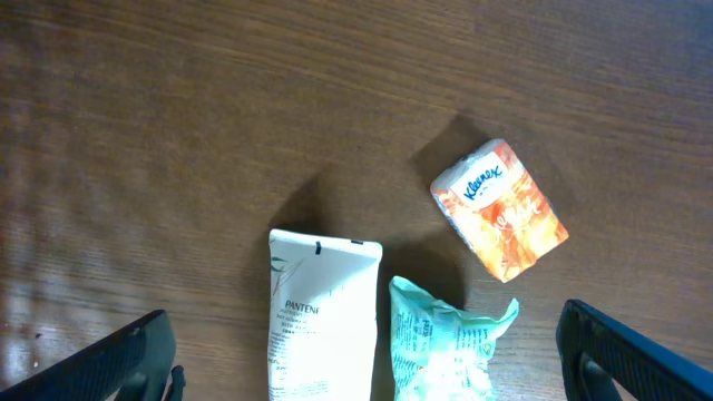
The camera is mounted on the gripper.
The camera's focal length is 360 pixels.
Comparing how far the spot at pixel <569, 109> and the spot at pixel <88, 95> are from the camera, the farther is the spot at pixel <569, 109>.
The spot at pixel <302, 123> sits 22.4 centimetres from the camera.
From the lens, the spot at pixel <394, 152> is about 23.3 centimetres away.
The estimated depth of the spot at pixel <123, 214> from the camera is 21.9 centimetres.
The distance of the spot at pixel <394, 152> from the spot at pixel <88, 95> is about 18.5 centimetres.
The actual distance between the spot at pixel <569, 109> and the spot at pixel <465, 28> is close to 9.0 centimetres.
The camera depth at the spot at pixel <192, 25> is 21.1 centimetres.
The spot at pixel <465, 28> is at a depth of 22.8 centimetres.
